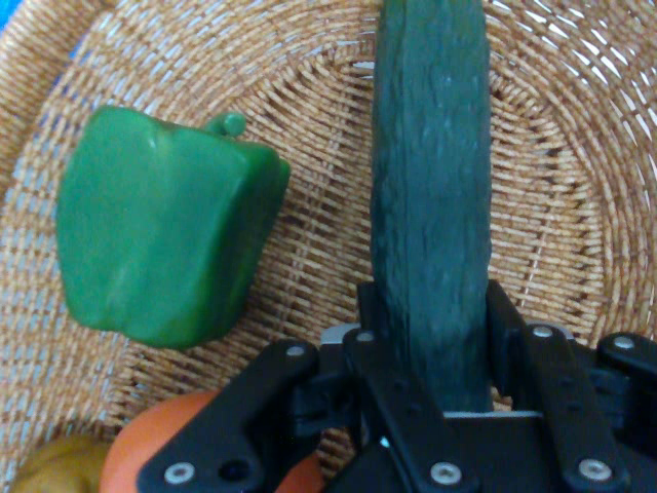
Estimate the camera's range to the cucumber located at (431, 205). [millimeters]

167 millimeters

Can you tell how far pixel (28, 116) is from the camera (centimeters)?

22.0 centimeters

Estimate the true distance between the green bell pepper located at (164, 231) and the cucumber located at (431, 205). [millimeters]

84 millimeters

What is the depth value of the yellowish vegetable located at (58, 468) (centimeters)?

22.1 centimeters

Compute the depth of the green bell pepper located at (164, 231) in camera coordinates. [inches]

7.7 inches

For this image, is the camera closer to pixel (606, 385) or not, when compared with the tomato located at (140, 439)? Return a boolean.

true

